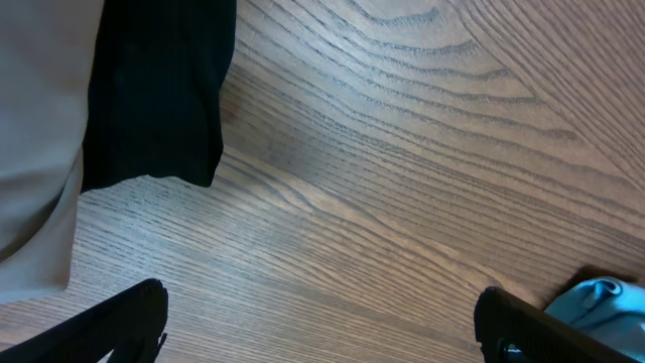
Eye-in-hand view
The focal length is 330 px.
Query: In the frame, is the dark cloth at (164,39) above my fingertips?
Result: yes
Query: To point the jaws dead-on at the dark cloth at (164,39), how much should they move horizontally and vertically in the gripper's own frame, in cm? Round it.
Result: left: 5 centimetres, up: 7 centimetres
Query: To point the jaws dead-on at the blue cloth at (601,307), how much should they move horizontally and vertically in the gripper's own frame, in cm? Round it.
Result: right: 24 centimetres, down: 15 centimetres
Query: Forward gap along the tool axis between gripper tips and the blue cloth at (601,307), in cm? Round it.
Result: 14 centimetres
